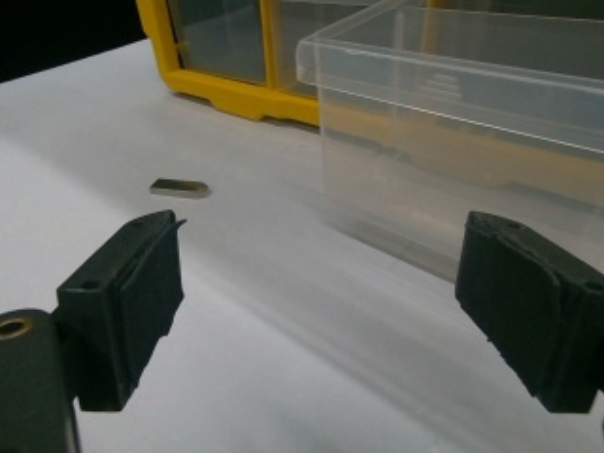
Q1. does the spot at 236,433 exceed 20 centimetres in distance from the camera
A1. no

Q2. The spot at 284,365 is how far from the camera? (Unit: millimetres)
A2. 160 millimetres

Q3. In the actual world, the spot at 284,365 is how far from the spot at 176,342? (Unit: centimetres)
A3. 4.6 centimetres

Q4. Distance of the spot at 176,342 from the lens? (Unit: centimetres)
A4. 16.9 centimetres

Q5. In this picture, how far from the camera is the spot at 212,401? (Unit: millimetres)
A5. 148 millimetres

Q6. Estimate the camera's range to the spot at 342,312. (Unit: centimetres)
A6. 17.9 centimetres

